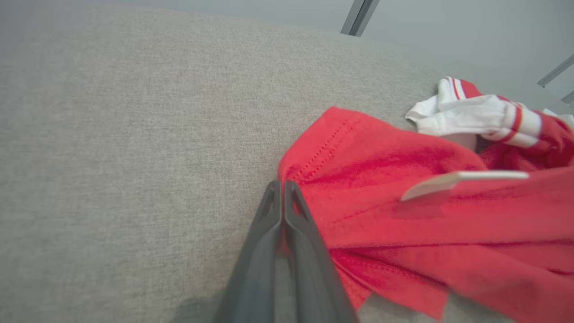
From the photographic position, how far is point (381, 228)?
106 millimetres

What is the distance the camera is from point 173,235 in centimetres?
9.6

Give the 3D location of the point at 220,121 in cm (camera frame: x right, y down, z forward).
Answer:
(-4.2, -3.1, 13.7)

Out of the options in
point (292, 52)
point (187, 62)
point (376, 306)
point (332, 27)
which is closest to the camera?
point (376, 306)

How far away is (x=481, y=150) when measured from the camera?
0.156 meters

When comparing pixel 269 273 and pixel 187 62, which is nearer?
pixel 269 273

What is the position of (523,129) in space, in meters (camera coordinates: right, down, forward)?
(0.145, -0.026, 0.128)

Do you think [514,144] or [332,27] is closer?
[514,144]

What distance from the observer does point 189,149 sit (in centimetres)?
12.1

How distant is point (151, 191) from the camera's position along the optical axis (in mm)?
103

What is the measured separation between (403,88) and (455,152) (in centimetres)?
12.8

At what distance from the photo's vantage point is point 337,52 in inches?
9.52

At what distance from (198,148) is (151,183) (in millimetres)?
30

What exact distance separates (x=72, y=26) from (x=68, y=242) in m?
0.181

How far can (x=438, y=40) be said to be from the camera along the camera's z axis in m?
0.651

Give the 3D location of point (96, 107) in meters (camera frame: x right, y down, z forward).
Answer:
(-0.109, -0.036, 0.120)

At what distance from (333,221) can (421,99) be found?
190 millimetres

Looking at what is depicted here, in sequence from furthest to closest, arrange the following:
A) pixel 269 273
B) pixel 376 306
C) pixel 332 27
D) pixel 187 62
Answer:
1. pixel 332 27
2. pixel 187 62
3. pixel 376 306
4. pixel 269 273

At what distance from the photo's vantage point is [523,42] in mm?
711

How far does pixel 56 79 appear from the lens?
125 mm

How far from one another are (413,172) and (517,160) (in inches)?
3.32

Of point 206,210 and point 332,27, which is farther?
point 332,27

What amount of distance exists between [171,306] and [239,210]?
0.047 metres
